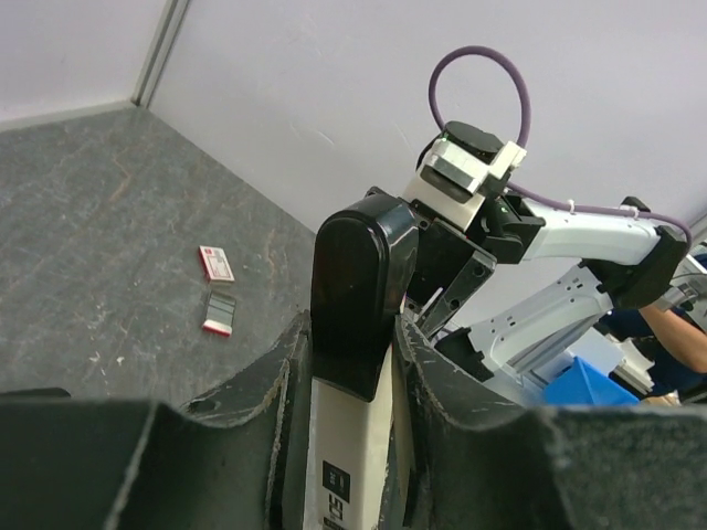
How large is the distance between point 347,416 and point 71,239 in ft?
1.767

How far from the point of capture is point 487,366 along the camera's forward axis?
629mm

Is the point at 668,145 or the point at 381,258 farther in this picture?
the point at 668,145

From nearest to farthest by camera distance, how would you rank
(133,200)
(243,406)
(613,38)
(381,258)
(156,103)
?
1. (243,406)
2. (381,258)
3. (133,200)
4. (613,38)
5. (156,103)

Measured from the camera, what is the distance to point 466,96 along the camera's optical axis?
78.7cm

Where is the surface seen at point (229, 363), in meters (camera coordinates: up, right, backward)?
(-0.126, -0.169, -0.557)

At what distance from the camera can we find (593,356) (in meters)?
0.983

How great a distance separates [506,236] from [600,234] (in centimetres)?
13.9

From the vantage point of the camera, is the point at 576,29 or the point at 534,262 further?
the point at 534,262

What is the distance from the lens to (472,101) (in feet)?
2.588

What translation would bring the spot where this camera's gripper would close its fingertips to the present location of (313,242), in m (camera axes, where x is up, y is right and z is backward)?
(0.068, -0.094, -0.739)

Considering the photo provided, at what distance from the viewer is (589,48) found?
2.349 feet

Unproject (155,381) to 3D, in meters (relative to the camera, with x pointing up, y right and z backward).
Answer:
(-0.129, -0.230, -0.482)

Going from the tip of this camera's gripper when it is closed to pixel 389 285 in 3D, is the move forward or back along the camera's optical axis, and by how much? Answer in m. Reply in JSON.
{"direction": "back", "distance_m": 0.021}

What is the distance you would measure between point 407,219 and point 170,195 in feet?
2.241

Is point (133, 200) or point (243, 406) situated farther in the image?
point (133, 200)

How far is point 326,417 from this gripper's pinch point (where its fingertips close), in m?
0.042

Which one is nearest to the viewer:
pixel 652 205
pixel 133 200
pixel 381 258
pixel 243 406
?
pixel 243 406

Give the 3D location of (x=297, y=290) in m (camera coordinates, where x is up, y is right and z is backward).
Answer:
(-0.043, -0.108, -0.745)

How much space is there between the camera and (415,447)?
0.077 m

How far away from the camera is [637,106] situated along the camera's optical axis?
0.740 meters

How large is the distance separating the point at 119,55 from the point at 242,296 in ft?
1.674

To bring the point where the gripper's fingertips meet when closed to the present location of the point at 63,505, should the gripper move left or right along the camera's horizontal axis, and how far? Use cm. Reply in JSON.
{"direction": "left", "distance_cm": 1.8}

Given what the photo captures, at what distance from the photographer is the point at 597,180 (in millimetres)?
807

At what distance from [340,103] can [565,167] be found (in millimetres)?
442

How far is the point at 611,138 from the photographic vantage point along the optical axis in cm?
77.0

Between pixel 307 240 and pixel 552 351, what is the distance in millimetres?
590
